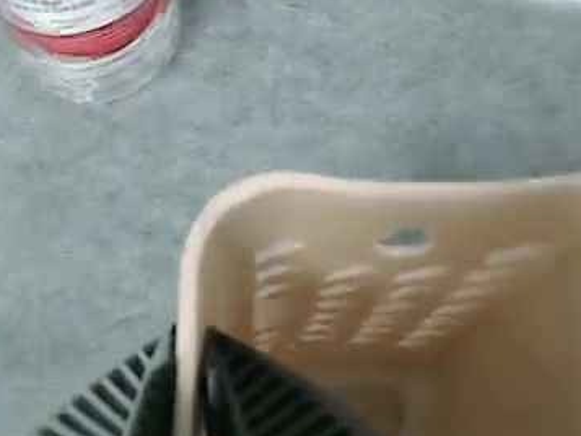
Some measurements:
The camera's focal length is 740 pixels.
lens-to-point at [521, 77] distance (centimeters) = 28.8
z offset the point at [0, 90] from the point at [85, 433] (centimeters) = 18.5
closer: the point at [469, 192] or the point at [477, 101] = point at [469, 192]
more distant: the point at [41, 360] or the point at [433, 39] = point at [433, 39]
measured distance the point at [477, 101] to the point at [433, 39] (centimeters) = 3.0
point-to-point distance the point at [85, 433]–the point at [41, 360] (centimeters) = 16.5
